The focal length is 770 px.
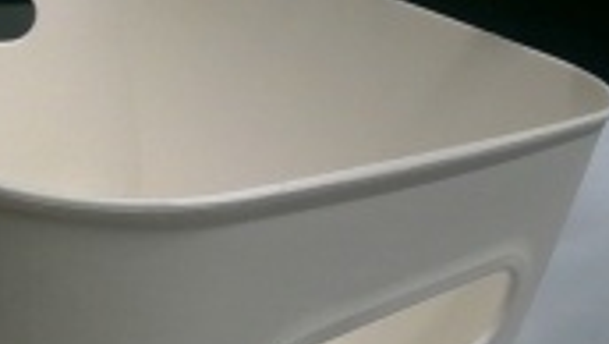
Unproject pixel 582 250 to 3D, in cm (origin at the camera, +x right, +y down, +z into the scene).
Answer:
(16.4, 4.7, 46.6)

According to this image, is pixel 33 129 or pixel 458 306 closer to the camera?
pixel 458 306

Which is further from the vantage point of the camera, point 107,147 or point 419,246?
point 107,147

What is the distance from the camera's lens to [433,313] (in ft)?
0.836

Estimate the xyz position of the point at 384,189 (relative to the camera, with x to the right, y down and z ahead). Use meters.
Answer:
(0.013, 0.003, 0.132)

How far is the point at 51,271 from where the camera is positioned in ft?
0.344

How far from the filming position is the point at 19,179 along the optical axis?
36.2 centimetres

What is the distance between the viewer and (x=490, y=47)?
0.766ft

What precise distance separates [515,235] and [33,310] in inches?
4.63

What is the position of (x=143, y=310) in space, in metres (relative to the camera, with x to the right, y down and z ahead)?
(-0.024, 0.021, 0.113)

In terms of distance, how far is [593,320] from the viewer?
1.296 ft

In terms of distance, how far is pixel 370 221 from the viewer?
0.448ft

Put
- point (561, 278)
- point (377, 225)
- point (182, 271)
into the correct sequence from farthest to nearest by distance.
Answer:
point (561, 278) > point (377, 225) > point (182, 271)

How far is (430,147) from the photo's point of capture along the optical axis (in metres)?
0.257

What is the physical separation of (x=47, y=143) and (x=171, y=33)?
0.268ft

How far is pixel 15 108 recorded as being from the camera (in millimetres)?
352

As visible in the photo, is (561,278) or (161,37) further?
(561,278)

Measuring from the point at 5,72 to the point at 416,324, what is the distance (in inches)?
8.46

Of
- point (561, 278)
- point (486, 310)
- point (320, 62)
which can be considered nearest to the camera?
point (486, 310)

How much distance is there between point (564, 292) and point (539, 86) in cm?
22.6

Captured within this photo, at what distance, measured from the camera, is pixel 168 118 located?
0.364 meters

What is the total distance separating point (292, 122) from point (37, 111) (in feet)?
0.437

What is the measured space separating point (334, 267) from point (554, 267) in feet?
1.100
